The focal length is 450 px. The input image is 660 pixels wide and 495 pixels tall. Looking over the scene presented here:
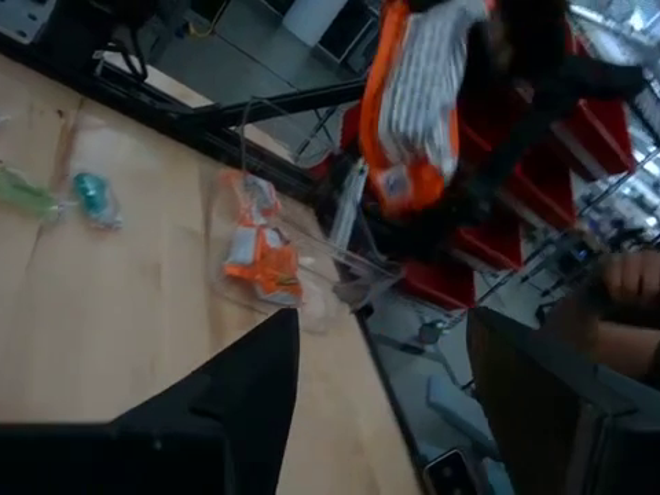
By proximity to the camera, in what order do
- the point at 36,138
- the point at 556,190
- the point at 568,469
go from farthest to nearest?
1. the point at 556,190
2. the point at 36,138
3. the point at 568,469

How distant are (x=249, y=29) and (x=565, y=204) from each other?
333.3cm

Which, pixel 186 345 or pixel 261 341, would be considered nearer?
pixel 261 341

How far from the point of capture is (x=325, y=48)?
15.115 feet

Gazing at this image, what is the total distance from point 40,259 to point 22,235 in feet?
0.073

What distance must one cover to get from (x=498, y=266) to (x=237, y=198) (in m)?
1.792

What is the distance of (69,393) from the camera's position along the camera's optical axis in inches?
10.13

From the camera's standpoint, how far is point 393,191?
12.4 centimetres

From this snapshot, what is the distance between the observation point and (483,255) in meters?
2.017

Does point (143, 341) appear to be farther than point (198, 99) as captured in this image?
No

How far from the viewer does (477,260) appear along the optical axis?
6.735 ft

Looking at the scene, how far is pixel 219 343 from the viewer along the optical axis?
0.362 metres

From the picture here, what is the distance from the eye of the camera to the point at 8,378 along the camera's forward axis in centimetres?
24.2

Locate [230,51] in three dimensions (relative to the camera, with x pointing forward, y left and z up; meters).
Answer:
(3.700, 0.824, 1.623)

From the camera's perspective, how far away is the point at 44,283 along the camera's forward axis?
29.7 cm

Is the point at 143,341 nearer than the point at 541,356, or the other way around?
the point at 541,356

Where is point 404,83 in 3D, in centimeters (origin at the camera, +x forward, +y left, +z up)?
(12.1, -2.1, 4.5)

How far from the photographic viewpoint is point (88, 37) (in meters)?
0.464

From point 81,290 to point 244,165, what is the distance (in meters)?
0.312

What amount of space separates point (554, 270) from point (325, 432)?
14.956 ft

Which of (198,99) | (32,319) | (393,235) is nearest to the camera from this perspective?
(32,319)

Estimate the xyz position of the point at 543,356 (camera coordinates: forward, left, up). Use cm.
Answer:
(7.6, -3.7, -1.9)

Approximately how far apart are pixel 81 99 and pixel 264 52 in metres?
3.746
